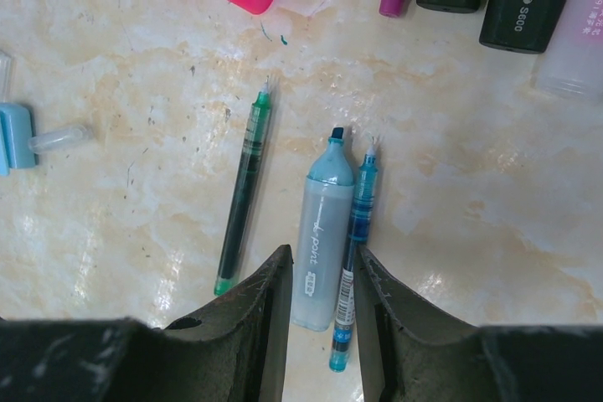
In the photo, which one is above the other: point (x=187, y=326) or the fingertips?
The fingertips.
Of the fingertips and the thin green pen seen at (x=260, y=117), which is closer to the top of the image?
The thin green pen seen at (x=260, y=117).
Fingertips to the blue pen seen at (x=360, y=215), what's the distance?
3.0 cm.
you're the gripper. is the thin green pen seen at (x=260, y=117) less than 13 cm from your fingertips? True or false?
True.
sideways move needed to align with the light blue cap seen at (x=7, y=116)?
Left: 19.6 cm.
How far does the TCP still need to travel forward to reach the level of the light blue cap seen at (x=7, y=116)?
10.4 cm.
